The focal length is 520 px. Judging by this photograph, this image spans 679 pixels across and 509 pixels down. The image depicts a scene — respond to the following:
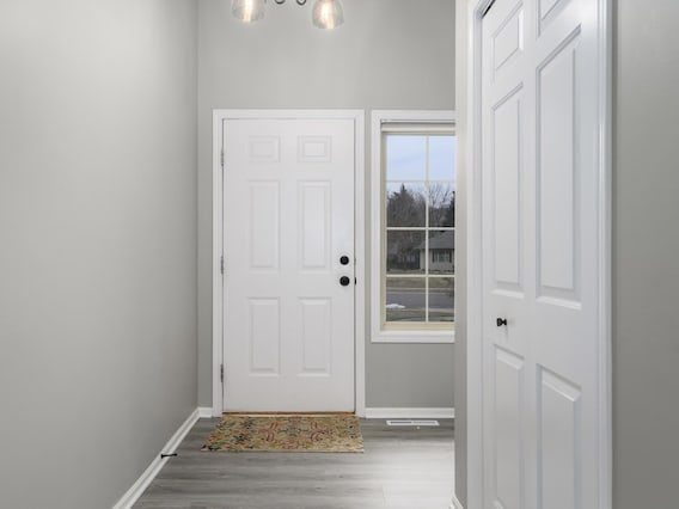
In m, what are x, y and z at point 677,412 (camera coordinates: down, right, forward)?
(0.27, 0.58, 0.90)

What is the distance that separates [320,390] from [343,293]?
0.70m

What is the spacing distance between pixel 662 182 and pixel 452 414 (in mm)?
2909

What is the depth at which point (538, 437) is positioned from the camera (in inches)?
59.7

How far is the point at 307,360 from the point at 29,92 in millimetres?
2542

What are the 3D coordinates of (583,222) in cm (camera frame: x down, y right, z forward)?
(-7, 58, 124)

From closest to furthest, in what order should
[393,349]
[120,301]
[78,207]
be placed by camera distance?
1. [78,207]
2. [120,301]
3. [393,349]

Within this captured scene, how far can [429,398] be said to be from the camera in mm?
3623

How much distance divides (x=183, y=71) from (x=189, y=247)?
1.14 m

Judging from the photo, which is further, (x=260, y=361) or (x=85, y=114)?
(x=260, y=361)

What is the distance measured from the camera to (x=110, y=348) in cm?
213

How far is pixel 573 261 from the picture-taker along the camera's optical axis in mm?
1292

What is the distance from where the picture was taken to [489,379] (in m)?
1.94

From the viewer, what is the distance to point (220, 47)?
3597 mm

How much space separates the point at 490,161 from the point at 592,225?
797mm

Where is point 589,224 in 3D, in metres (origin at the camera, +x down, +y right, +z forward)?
(-0.07, 0.58, 1.21)

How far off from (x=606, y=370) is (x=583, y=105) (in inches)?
24.0

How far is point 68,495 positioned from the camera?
176 cm

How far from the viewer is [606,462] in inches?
44.6

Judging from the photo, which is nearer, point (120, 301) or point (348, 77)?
point (120, 301)

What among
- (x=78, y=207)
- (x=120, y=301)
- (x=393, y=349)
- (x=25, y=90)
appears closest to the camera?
(x=25, y=90)

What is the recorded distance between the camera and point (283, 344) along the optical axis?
3641 mm
